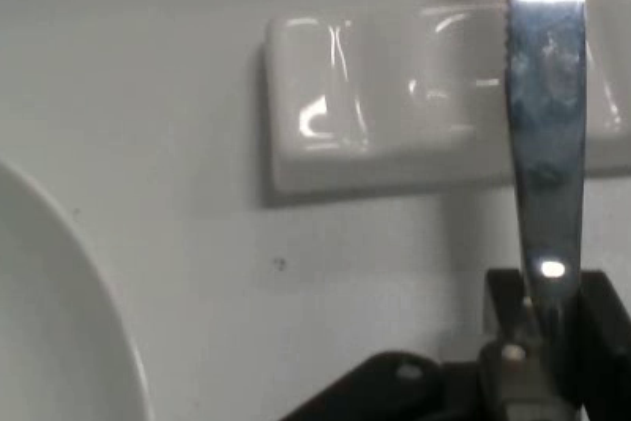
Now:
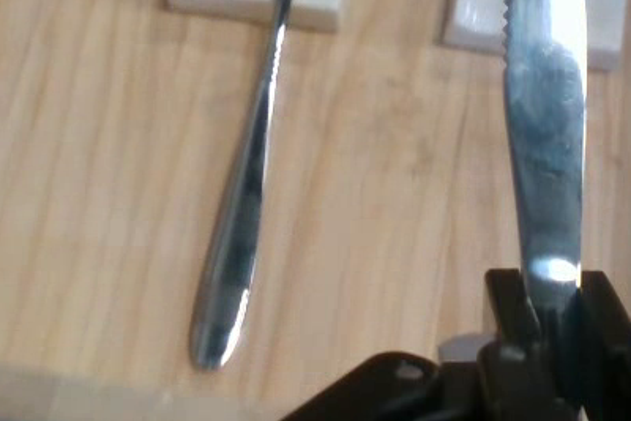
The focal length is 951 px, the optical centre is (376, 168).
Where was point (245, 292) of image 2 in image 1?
out of view
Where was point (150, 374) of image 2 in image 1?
out of view
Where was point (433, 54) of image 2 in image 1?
out of view
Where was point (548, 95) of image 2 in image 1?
moved
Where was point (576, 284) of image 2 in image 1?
moved
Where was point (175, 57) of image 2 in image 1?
out of view
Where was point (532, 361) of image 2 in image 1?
on the gripper
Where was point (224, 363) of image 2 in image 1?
out of view
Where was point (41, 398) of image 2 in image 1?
out of view
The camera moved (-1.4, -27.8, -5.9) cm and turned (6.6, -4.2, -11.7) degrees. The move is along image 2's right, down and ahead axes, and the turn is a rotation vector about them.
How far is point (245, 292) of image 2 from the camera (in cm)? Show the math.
Match in image 1: out of view, so can't triangulate
Estimated depth: about 37.1 cm
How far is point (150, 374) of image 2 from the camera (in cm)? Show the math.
Match in image 1: out of view, so can't triangulate
Estimated depth: about 36.2 cm
